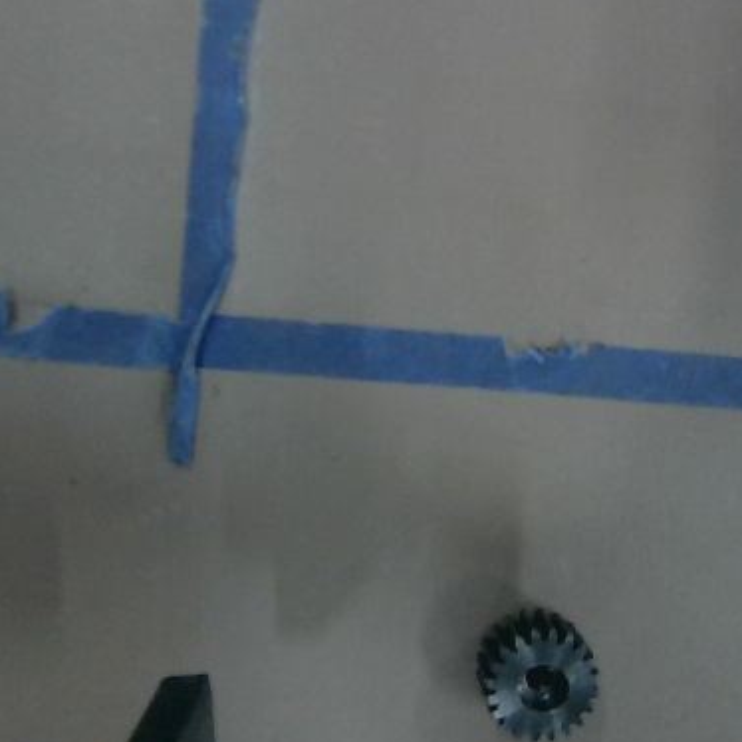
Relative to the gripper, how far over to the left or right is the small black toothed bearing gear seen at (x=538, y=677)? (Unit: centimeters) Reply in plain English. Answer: For the small black toothed bearing gear seen at (x=538, y=677): 1 centimeter right.
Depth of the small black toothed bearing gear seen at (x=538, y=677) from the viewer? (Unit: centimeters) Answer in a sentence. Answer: It's 17 centimeters away.
